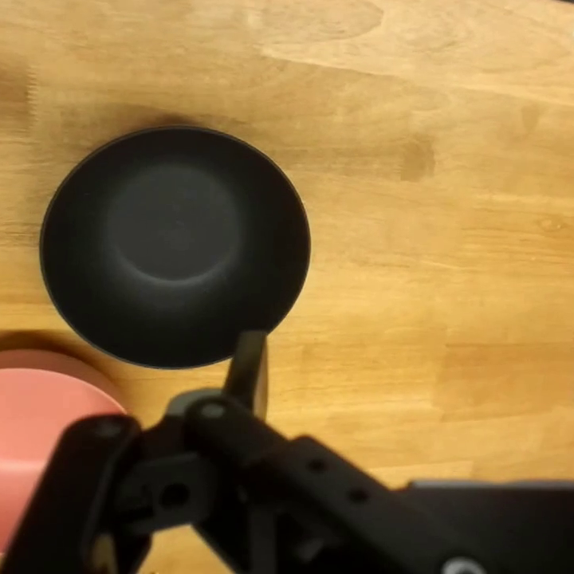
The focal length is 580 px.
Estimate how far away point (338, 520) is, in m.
0.079
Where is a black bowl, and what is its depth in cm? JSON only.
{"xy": [174, 244], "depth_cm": 43.6}
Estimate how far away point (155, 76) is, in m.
0.386
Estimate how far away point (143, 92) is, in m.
0.389
